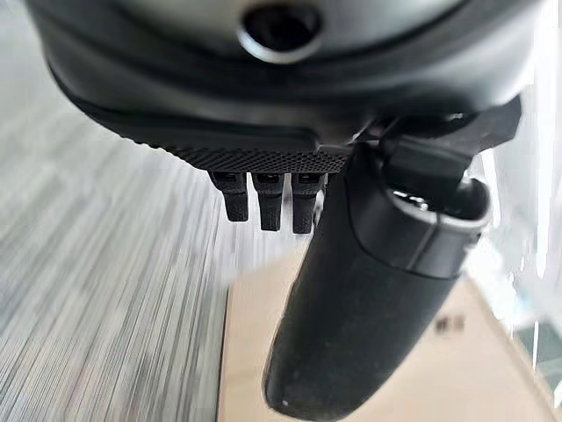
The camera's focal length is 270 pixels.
(1) camera to the point at (119, 265) distance pls
Solution: Roughly 29.0 in
(2) camera to the point at (480, 323) distance pls
Solution: Roughly 21.2 in
(3) camera to the point at (88, 192) distance pls
Solution: Roughly 30.1 in
(4) camera to the point at (308, 398) distance pls
Solution: Roughly 3.4 in
(5) camera to the point at (362, 301) distance pls
Solution: Roughly 2.6 in
(6) camera to the point at (198, 155) distance pls
Solution: Roughly 3.2 in
(7) From where this photo was taken, how far away is the point at (184, 112)?
Solution: Roughly 2.2 in
